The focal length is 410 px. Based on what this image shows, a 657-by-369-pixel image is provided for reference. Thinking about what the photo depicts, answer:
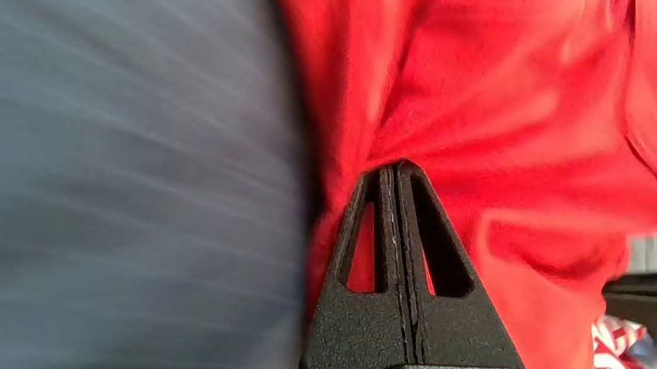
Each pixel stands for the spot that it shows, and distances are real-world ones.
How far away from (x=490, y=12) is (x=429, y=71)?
0.03 metres

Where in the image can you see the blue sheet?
(107, 169)

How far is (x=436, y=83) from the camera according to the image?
115mm

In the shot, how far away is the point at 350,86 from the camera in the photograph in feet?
0.34

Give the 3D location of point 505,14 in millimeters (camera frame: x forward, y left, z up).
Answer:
(120, -53, 51)

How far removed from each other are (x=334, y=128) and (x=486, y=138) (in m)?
0.05

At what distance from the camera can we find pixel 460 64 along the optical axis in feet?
0.38

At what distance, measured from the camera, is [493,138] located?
12.7 cm

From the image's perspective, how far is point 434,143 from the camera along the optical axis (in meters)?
0.12

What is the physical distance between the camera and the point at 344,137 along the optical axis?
0.343ft

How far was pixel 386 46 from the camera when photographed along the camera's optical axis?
0.359 feet

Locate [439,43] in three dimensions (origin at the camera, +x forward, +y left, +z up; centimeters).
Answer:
(11.6, -3.2, 4.0)

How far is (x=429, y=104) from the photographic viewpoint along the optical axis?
0.375 ft

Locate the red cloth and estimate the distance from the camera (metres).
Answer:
(486, 75), 0.120 metres
